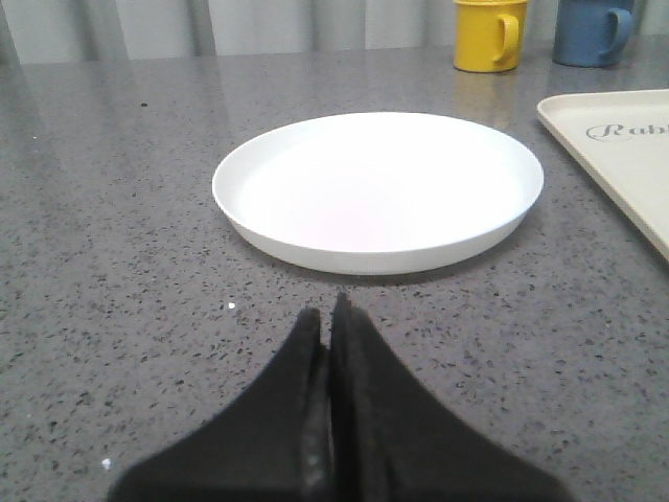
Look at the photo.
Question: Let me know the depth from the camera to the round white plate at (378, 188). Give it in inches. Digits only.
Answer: 12.3

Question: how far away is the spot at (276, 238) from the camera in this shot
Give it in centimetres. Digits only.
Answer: 23.4

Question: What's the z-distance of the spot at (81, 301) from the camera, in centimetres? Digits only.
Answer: 23.3

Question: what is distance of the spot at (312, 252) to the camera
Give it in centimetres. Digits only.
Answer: 22.6

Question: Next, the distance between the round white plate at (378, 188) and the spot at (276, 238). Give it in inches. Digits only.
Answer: 4.0

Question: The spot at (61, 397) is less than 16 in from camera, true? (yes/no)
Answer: yes

